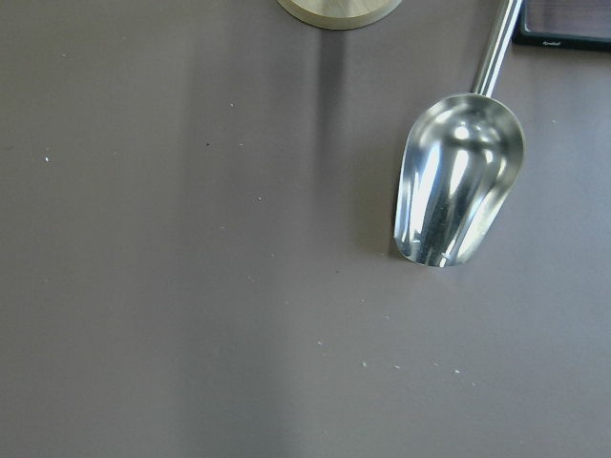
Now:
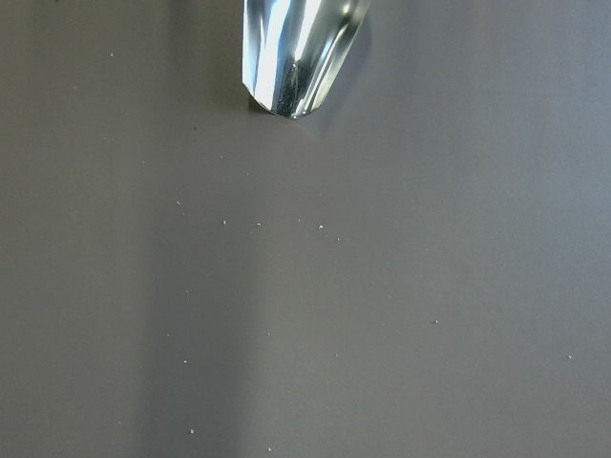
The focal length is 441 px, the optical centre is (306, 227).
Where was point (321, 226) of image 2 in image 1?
[457, 371]
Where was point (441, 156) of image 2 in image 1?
[568, 307]
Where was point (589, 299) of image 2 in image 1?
out of view
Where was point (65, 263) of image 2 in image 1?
[203, 400]
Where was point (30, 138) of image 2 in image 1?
[173, 273]
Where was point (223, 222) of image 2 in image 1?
[363, 364]
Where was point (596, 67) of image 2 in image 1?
out of view
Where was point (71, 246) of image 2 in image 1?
[210, 382]
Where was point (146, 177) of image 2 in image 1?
[288, 316]
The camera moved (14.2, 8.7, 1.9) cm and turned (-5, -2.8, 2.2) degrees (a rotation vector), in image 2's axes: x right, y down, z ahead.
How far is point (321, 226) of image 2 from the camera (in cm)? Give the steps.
Match in image 1: (457, 371)
Lens distortion: small
With the camera's turn undone = (457, 371) rotated by (5, 2.8, -2.2) degrees = (482, 325)
Disparity in x = 482 - 321 = 161 px
Pixels from centre = 482 - 306 = 176 px
Depth = (focal length * move right - pixels from centre * move ahead) / disparity = (441 * 14.2 - 176 * 1.9) / 161 = (6262.2 - 334.4) / 161 = 5927.8 / 161 = 36.8 cm
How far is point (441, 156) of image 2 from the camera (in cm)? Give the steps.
Match in image 1: (568, 307)
Lens distortion: small
With the camera's turn undone = (568, 307) rotated by (5, 2.8, -2.2) degrees = (597, 259)
Disparity in x = 597 - 441 = 156 px
Pixels from centre = 597 - 306 = 291 px
Depth = (focal length * move right - pixels from centre * move ahead) / disparity = (441 * 14.2 - 291 * 1.9) / 156 = (6262.2 - 552.9) / 156 = 5709.3 / 156 = 36.6 cm
